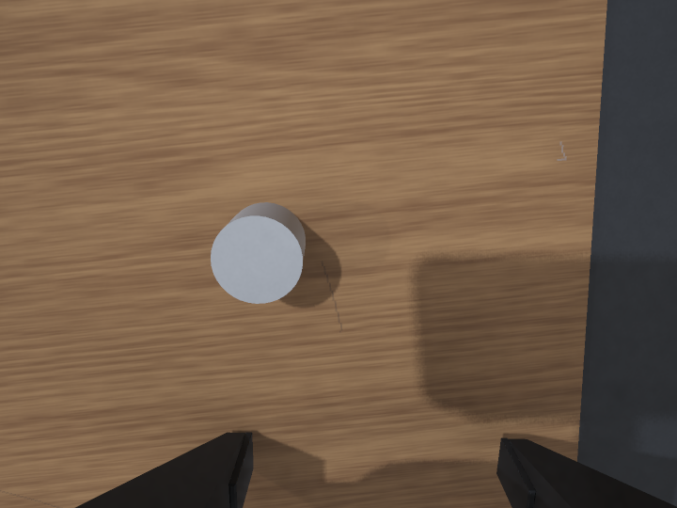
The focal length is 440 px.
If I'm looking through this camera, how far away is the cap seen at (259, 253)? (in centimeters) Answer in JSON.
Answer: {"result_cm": 8.8}
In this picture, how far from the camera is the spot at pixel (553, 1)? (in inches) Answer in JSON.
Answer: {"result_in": 3.6}
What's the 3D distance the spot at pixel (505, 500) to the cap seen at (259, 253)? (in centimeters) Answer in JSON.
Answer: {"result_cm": 10.4}
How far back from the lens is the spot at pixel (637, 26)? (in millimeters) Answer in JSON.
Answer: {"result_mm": 97}
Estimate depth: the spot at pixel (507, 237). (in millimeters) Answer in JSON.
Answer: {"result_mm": 106}
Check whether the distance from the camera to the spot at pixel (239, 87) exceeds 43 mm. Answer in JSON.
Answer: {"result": true}
